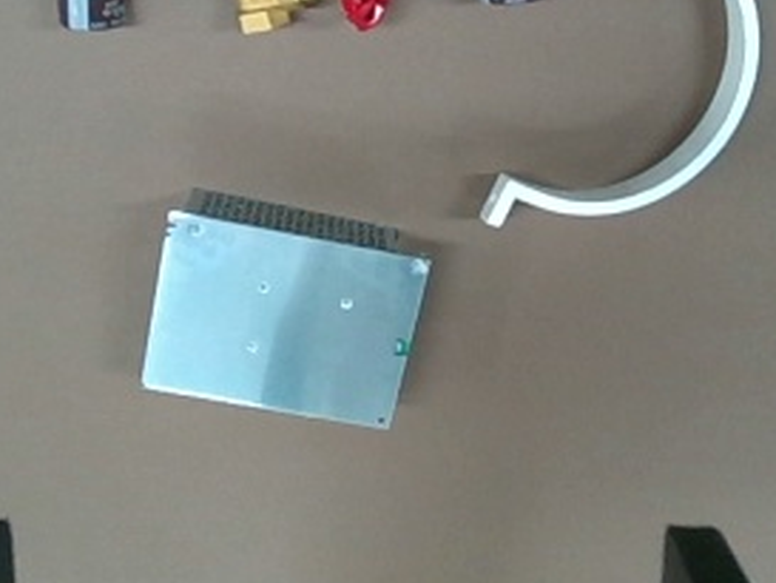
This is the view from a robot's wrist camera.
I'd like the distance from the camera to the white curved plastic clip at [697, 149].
Approximately 21.8 in
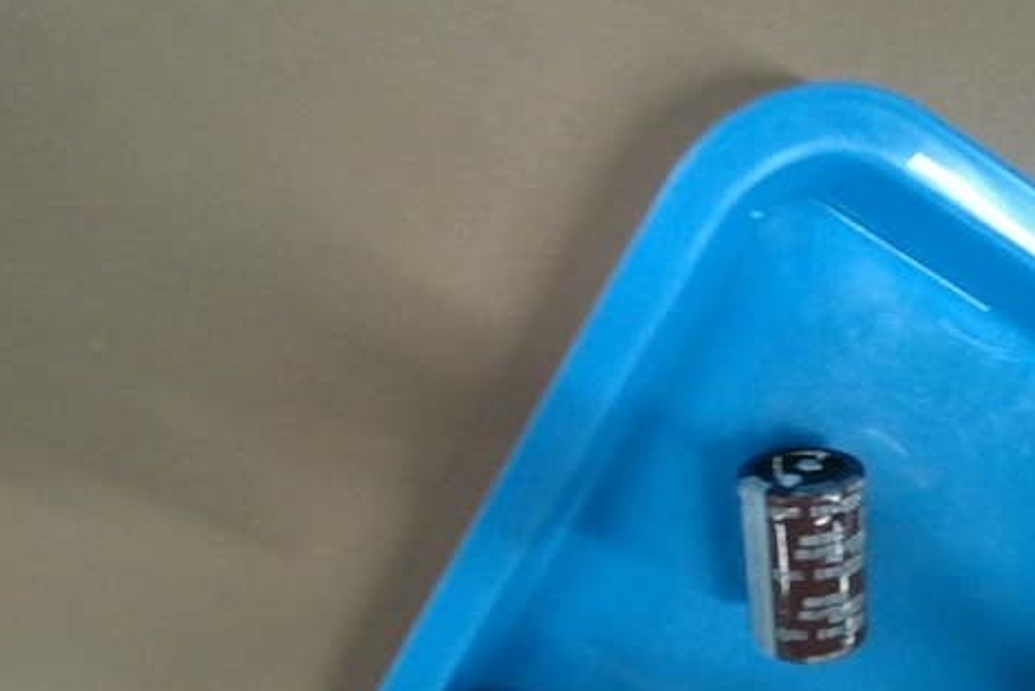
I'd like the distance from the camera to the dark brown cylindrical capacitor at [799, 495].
Approximately 7.5 in
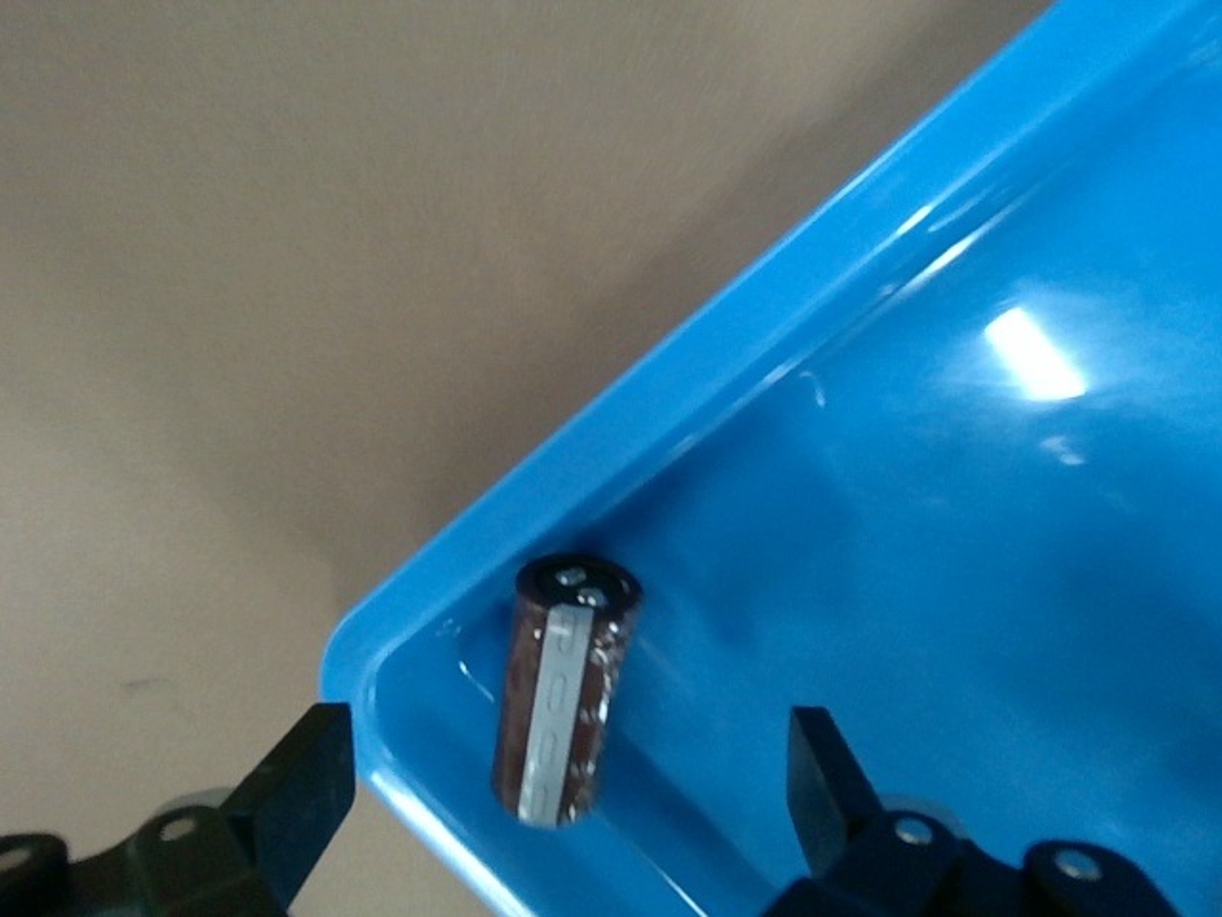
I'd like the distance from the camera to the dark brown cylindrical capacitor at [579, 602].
Approximately 6.4 in
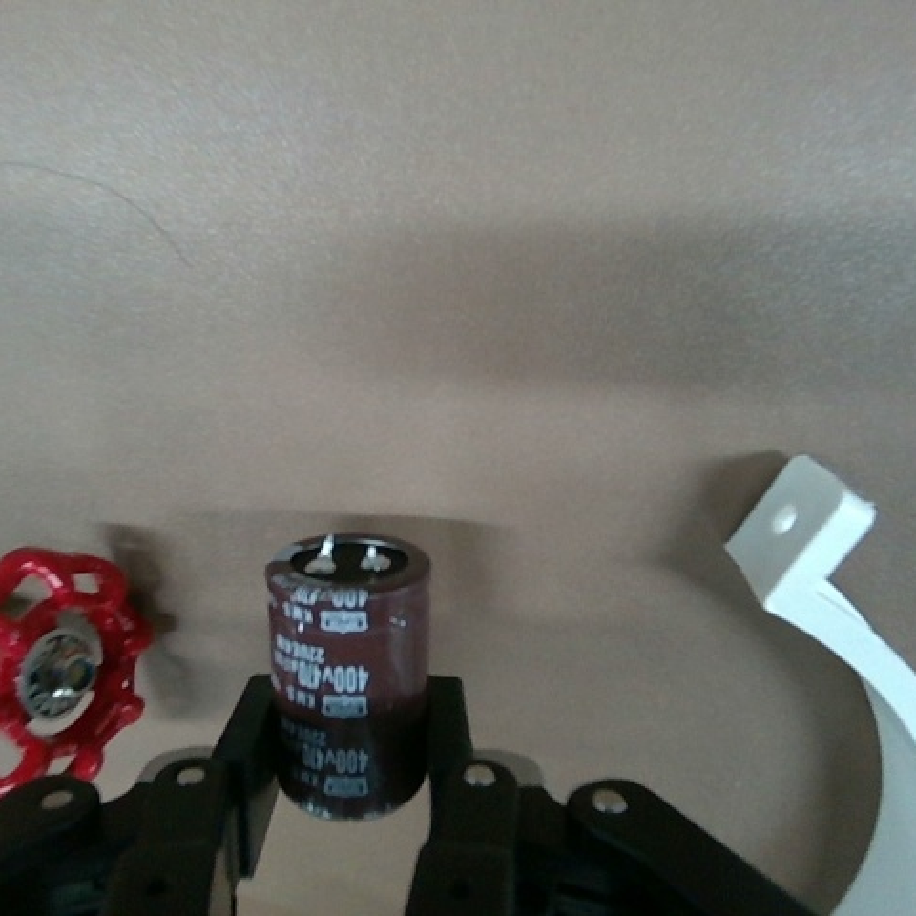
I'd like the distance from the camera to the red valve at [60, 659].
Approximately 5.8 in
